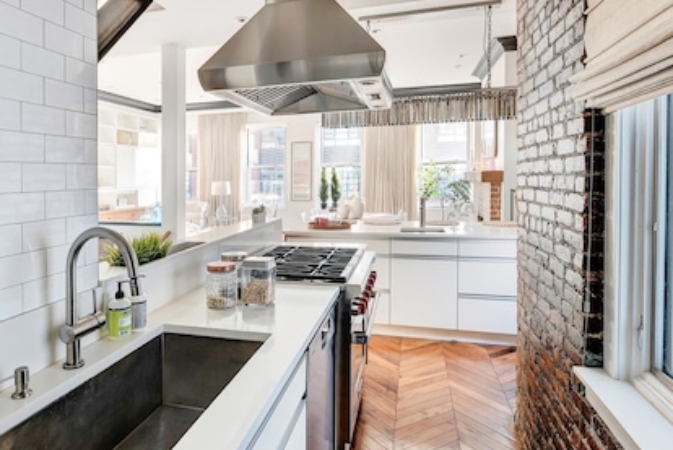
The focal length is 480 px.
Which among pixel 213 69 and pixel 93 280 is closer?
pixel 93 280

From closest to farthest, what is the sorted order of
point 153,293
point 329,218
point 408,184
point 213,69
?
point 153,293
point 213,69
point 329,218
point 408,184

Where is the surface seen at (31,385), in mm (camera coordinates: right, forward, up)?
(-724, 1074, -383)

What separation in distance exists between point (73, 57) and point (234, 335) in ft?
3.16

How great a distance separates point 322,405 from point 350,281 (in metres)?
0.63

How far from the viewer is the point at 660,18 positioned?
1.14 metres

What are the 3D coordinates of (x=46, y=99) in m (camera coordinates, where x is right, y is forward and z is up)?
(-0.77, 1.17, 0.33)

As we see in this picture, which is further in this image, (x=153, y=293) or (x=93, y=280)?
(x=153, y=293)

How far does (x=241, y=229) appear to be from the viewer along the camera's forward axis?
2.83m

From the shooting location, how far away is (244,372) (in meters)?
1.25

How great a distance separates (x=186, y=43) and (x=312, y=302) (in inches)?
124

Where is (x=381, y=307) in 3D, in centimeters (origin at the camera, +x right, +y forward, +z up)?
(34, 416, -69)

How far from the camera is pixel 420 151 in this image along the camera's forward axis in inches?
338

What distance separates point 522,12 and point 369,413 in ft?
7.45

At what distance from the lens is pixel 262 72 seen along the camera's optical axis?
2.00m

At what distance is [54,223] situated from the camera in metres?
1.22

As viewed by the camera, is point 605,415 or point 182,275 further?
point 182,275

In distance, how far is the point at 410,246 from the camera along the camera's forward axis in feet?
13.4

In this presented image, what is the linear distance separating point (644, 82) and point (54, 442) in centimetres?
165

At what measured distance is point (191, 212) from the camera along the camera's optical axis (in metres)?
8.74

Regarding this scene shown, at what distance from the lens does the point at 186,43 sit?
409cm

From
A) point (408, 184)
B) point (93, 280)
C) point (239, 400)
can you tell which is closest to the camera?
point (239, 400)

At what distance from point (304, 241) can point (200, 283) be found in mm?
2136
